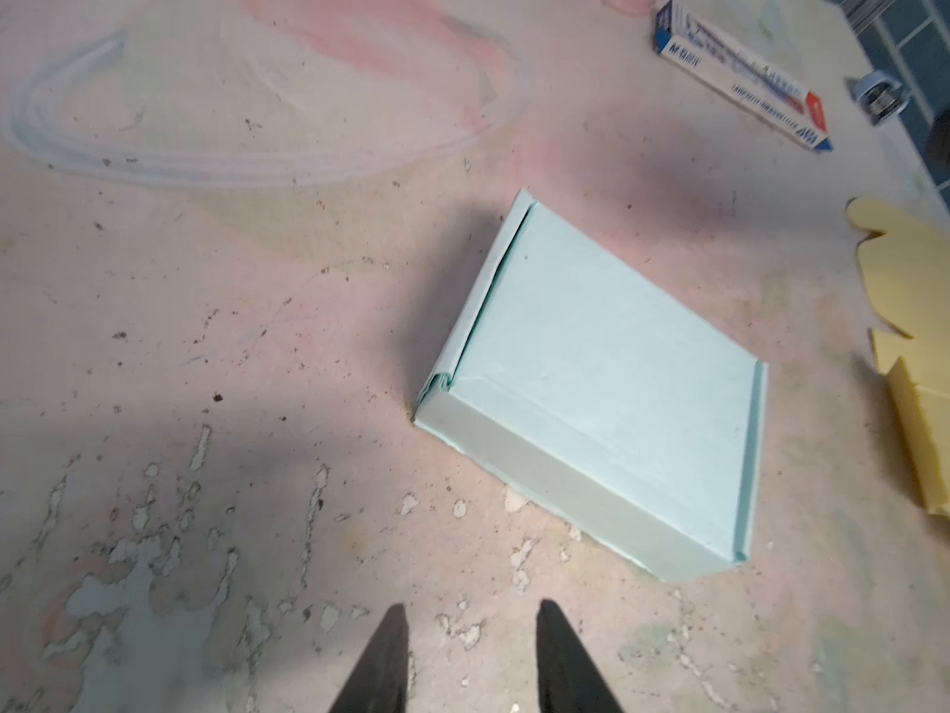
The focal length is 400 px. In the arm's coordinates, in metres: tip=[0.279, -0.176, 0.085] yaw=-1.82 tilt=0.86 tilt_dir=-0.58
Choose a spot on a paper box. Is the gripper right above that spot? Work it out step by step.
Paper box: pixel (598, 397)
Where the gripper would land: (398, 586)
Offset right in the picture ≈ 0.073 m
Offset up in the picture ≈ 0.069 m
Picture right, in the arm's axes = (cos(yaw), sin(yaw)) = (cos(-1.82), sin(-1.82)) = (-0.247, -0.969)
Picture up, in the arm's axes = (-sin(yaw), cos(yaw)) = (0.969, -0.247)
Move = offset right × picture right + offset up × picture up = 0.073 × (-0.247, -0.969) + 0.069 × (0.969, -0.247) = (0.049, -0.088) m
Target = tip + move = (0.279, -0.176) + (0.049, -0.088) = (0.328, -0.264) m
Length of the move = √(0.049² + (-0.088)²) = 0.101 m
Lined up (within 0.02 m)? 0.101 ≥ 0.02, so no
